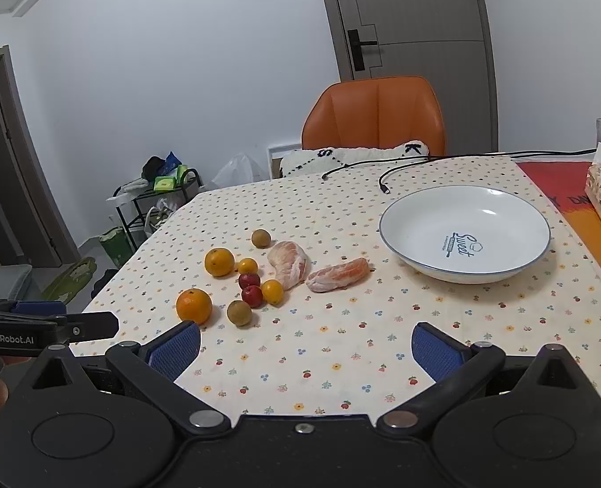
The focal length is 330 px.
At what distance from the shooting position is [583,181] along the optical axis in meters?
0.44

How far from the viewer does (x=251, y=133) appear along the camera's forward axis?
1907 millimetres

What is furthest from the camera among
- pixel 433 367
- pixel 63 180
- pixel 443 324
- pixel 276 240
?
pixel 63 180

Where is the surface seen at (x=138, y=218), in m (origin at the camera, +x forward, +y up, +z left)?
(2.267, 0.194, 1.209)

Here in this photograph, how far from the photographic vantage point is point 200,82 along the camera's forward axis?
177.2 centimetres

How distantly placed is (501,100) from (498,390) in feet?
6.29

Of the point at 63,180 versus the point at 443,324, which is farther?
the point at 63,180

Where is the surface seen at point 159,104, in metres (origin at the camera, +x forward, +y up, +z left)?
(1.874, 0.905, 0.918)

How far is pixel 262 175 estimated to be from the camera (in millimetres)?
1895

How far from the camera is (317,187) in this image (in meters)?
0.63

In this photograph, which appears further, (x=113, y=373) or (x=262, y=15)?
(x=262, y=15)

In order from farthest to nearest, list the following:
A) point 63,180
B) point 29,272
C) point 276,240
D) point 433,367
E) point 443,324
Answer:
point 63,180 > point 29,272 > point 276,240 > point 443,324 > point 433,367

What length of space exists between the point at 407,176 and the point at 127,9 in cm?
214.1

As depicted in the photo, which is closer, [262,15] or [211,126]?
[262,15]

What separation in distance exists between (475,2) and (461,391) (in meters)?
2.02

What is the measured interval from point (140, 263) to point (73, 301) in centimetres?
194.7

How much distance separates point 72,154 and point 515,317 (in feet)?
9.53

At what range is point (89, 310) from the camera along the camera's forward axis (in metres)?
0.42

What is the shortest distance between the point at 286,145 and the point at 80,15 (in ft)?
6.12

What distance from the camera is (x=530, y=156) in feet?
1.87

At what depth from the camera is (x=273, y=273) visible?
41.6 cm

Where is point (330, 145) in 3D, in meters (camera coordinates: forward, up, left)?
(1.052, 0.325, -0.097)

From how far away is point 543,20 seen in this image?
2.583 feet
